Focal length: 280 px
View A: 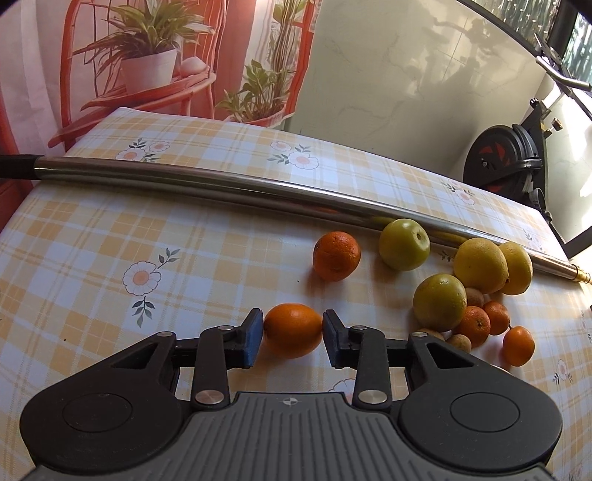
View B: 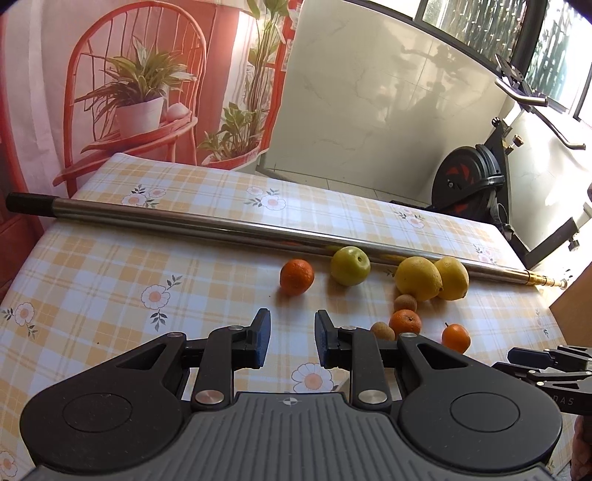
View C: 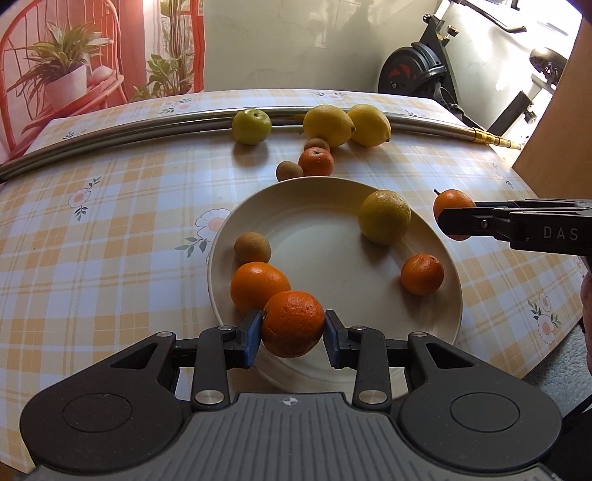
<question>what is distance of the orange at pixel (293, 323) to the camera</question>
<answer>13.0 cm</answer>
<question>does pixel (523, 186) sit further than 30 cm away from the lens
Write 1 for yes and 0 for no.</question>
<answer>1</answer>
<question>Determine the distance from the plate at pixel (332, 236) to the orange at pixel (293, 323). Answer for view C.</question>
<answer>12.9 cm</answer>
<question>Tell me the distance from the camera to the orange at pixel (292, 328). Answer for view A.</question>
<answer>13.8 cm</answer>
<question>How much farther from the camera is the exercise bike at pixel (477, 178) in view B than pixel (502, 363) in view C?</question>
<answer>86.9 cm</answer>
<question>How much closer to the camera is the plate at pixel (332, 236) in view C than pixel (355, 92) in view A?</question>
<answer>87.8 cm</answer>
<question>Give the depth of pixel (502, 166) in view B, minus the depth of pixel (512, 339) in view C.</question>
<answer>71.4 cm</answer>
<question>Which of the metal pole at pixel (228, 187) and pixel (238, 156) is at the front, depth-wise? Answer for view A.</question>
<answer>the metal pole at pixel (228, 187)</answer>
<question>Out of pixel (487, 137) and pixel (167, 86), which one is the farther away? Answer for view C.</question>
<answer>pixel (167, 86)</answer>
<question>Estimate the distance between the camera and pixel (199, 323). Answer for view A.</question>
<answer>18.0 cm</answer>
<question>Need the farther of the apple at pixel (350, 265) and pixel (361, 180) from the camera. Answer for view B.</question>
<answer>pixel (361, 180)</answer>
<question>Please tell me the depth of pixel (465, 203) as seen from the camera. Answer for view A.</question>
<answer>36.4 cm</answer>
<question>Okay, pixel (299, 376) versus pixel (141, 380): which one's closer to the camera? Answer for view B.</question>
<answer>pixel (141, 380)</answer>
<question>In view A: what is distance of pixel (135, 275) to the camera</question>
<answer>18.9 cm</answer>
